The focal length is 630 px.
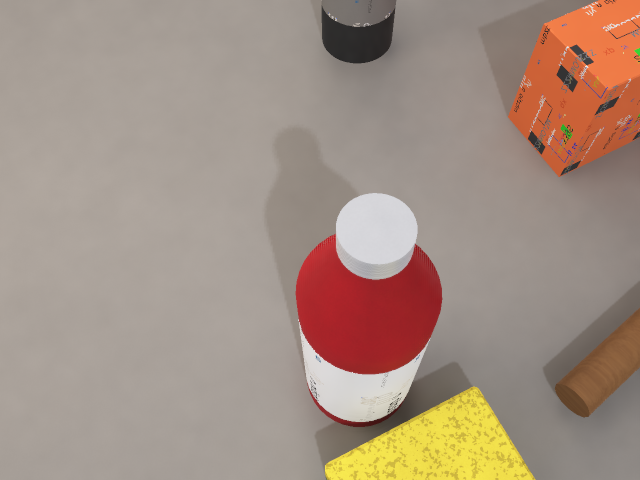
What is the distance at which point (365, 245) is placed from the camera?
22.7 cm

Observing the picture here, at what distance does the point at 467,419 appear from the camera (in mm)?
355

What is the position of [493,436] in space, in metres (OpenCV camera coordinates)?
(0.097, 0.110, 0.351)

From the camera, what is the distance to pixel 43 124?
500 mm

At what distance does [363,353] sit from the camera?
0.865 ft

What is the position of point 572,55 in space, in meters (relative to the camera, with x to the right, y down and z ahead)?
(0.160, -0.117, 0.398)

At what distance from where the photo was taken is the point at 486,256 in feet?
1.435

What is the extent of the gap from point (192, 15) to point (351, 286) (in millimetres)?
397

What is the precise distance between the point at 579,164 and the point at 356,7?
204 millimetres

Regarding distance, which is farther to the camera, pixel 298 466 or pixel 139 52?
pixel 139 52

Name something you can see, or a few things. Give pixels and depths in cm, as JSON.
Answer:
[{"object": "bottle", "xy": [366, 311], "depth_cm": 25.1}]

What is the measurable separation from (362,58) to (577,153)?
0.616ft

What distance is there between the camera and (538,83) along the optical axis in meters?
0.441

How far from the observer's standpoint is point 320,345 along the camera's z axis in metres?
0.273

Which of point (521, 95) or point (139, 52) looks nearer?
point (521, 95)

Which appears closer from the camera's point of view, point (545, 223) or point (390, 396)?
point (390, 396)

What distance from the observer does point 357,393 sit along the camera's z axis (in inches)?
12.33

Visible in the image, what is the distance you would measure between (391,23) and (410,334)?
326 mm
